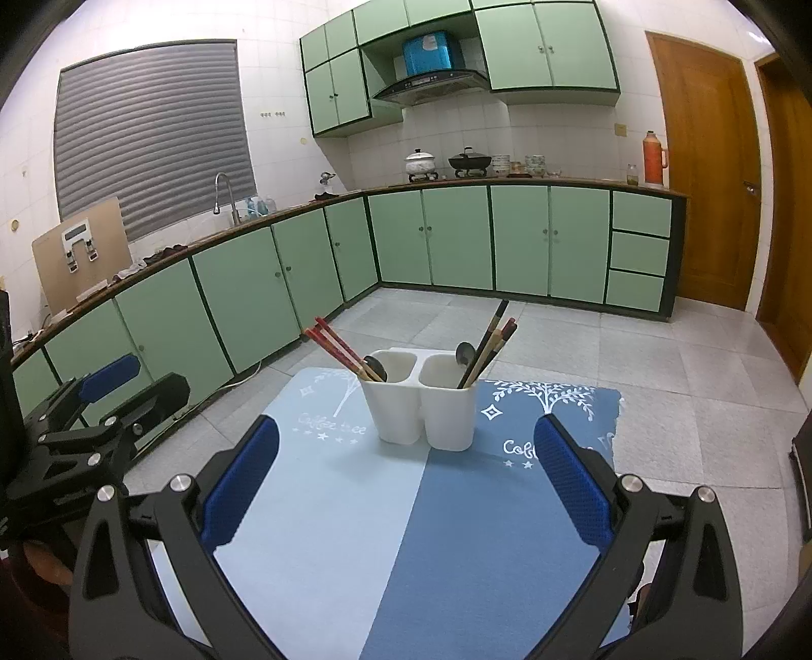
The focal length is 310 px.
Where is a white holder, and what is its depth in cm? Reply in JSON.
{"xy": [418, 399], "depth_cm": 38.2}
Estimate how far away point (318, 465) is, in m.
0.416
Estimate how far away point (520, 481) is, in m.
0.348
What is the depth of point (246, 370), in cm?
158.9
